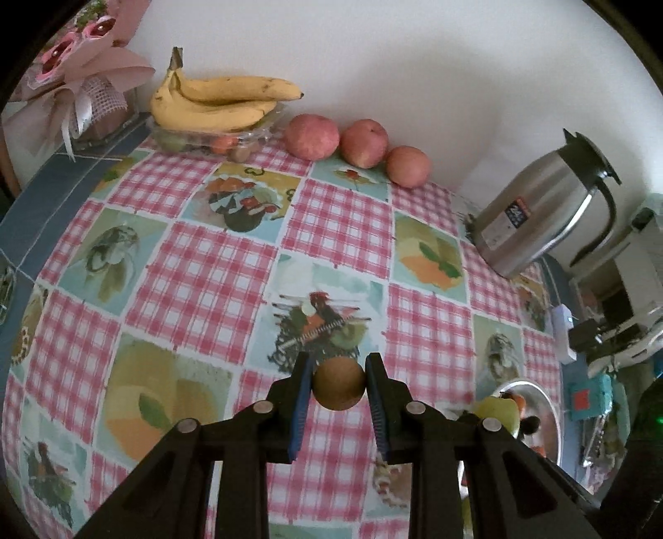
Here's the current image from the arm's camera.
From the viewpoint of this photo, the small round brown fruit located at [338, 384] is 10.9 cm away.
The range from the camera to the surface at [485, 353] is 27.4 cm.
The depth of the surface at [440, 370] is 24.6 cm.
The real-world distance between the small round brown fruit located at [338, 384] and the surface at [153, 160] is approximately 37.4 cm.
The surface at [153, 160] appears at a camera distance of 25.6 cm.
